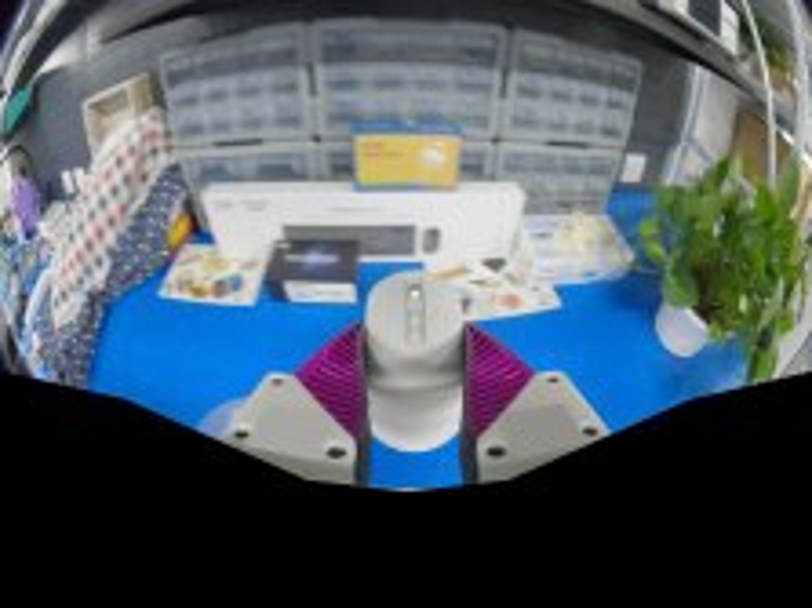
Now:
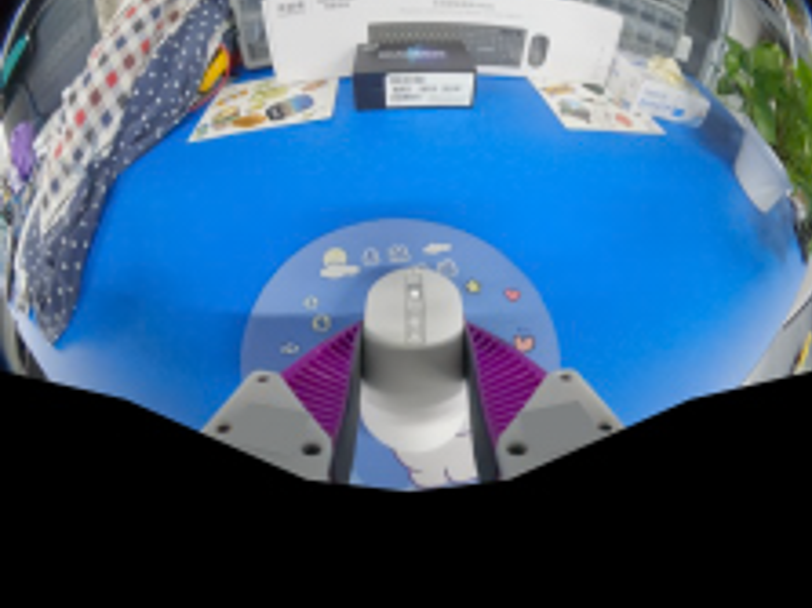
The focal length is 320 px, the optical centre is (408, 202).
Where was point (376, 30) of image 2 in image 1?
[288, 230]
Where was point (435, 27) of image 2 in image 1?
[334, 228]
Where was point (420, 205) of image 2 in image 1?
hidden
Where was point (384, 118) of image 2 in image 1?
[291, 309]
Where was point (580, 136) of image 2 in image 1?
hidden
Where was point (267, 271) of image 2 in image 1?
[203, 412]
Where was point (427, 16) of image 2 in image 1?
[326, 220]
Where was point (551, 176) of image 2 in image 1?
hidden
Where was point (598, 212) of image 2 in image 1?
hidden
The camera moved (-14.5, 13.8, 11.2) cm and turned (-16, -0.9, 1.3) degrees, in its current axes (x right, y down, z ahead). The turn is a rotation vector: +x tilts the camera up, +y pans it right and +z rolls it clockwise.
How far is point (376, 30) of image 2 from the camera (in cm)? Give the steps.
Same point in image 1: (288, 230)
Lens distortion: too large to triangulate
Depth by eye ≈ 37.6 cm
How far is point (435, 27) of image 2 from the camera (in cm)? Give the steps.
Same point in image 1: (334, 228)
Lens distortion: too large to triangulate
Depth by eye ≈ 37.6 cm
